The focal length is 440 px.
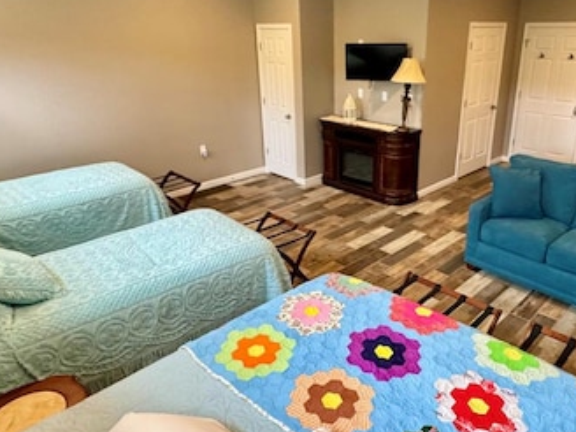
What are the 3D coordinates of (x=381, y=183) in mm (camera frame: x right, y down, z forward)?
(1061, -365, 4686)

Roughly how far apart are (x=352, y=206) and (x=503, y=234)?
1960 millimetres

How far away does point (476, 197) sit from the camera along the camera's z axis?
4702 mm

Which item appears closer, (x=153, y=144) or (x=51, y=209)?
(x=51, y=209)

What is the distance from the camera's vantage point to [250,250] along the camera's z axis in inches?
101

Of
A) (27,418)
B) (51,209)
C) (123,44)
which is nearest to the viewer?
(27,418)

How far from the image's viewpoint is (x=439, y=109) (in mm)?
4570

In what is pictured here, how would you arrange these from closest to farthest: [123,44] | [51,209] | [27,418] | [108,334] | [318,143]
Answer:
[27,418]
[108,334]
[51,209]
[123,44]
[318,143]

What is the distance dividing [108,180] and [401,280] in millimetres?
2471

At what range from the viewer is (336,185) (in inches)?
208

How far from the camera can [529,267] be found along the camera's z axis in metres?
2.91

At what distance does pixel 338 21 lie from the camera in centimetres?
496

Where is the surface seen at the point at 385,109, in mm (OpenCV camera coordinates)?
(1130, -1205, 4796)

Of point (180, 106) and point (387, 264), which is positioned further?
point (180, 106)

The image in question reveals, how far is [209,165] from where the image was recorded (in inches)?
215

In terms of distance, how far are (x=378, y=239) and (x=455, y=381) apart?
7.98 feet

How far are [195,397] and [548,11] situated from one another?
569cm

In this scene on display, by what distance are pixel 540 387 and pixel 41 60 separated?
14.8ft

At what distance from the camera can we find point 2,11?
12.8 ft

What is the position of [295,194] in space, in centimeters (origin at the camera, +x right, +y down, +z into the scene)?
(14, -27, 520)

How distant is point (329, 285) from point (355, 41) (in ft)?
11.8

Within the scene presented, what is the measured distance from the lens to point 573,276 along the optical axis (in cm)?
269

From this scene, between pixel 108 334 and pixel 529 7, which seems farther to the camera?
pixel 529 7
